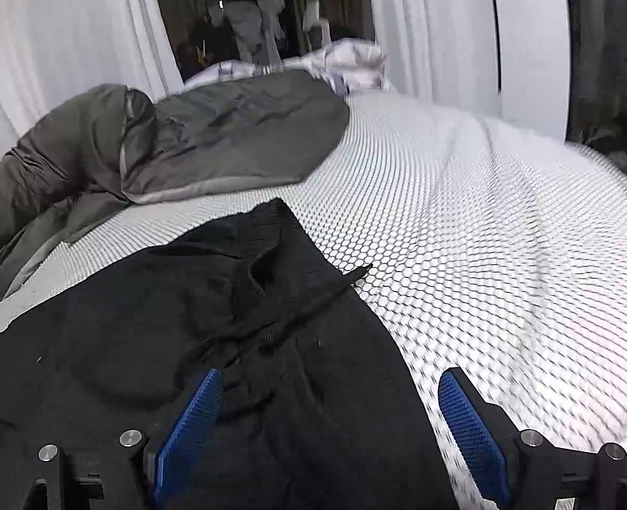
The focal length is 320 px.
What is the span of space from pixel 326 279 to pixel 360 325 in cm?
6.4

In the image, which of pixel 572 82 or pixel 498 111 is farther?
pixel 498 111

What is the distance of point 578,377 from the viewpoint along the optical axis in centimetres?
15.8

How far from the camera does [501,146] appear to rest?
1.510 ft

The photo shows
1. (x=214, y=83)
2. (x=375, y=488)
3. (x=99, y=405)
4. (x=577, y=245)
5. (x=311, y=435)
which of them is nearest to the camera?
(x=375, y=488)

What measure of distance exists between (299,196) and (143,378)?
32.2 cm

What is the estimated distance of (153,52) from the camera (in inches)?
56.42

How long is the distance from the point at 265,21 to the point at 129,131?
3.550 metres

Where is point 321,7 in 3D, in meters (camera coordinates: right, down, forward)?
(0.044, -2.571, 2.658)

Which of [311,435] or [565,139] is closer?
[311,435]

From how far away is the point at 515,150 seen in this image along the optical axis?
44.0cm

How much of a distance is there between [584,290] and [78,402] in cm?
44.9

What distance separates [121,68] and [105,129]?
1227 millimetres

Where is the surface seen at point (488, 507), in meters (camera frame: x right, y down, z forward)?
(0.094, 0.134, 0.117)

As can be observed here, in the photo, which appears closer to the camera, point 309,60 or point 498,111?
point 309,60

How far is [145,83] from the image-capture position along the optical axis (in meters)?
1.478

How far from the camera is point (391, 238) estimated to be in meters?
0.334

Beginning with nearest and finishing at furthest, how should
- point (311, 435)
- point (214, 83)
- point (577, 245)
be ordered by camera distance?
point (311, 435)
point (577, 245)
point (214, 83)

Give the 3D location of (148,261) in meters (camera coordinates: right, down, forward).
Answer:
(-0.208, 0.005, 0.376)

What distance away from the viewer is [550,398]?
15.5 centimetres

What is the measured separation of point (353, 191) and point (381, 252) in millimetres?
151

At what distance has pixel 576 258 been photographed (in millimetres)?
242

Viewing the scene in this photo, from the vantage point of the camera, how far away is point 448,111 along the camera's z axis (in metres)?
0.657
